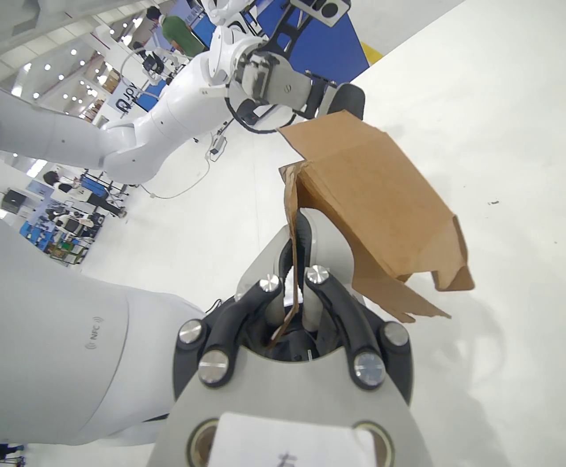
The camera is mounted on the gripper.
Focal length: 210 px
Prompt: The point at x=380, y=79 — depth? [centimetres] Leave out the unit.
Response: 50.6

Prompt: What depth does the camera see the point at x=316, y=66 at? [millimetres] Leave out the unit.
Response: 1263

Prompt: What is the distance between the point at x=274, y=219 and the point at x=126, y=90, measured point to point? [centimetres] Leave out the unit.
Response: 511.6

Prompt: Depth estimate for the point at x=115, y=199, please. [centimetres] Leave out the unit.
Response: 445.4

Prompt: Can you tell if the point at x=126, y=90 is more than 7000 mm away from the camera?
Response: no

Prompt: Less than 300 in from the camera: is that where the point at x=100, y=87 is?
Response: yes

